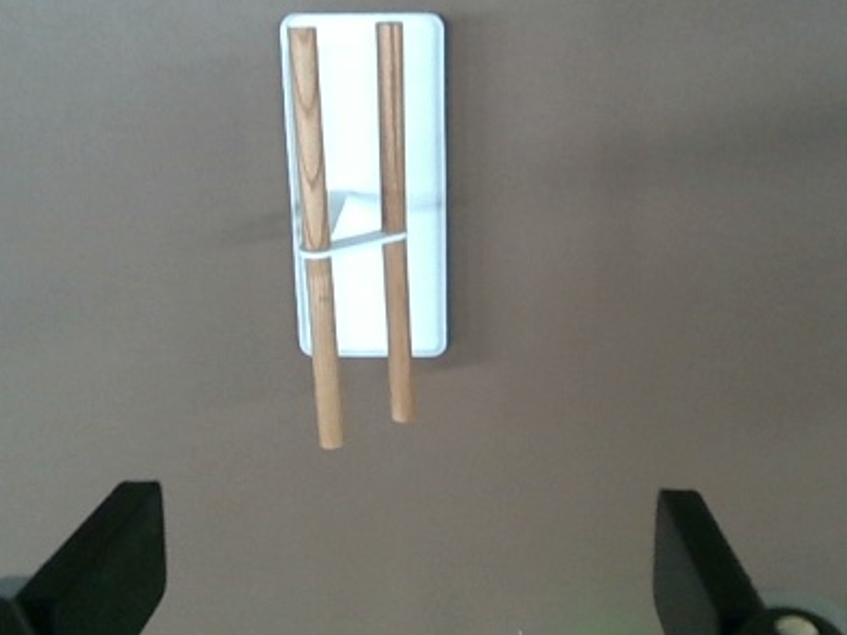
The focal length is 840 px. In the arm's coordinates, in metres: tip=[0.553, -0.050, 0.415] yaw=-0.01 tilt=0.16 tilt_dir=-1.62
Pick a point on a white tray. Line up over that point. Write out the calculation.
White tray: pixel (425, 179)
Going straight down, the gripper lands at: (451, 162)
Gap right in the image: about -0.017 m
Gap up in the image: about -0.010 m
Image right, in the arm's axes = (cos(yaw), sin(yaw)) = (cos(-0.01), sin(-0.01)) = (1.000, -0.010)
Image up, in the arm's axes = (-sin(yaw), cos(yaw)) = (0.010, 1.000)
Move = gap right * image right + gap up * image up = -0.017 * (1.000, -0.010) + (-0.010) * (0.010, 1.000) = (-0.017, -0.010) m
New position = tip + move = (0.553, -0.050) + (-0.017, -0.010) = (0.536, -0.060) m
Length of the move = sqrt((-0.017)^2 + (-0.010)^2) = 0.01972 m
Lined up before moving (within 0.02 m)? 0.01972 < 0.02, so yes
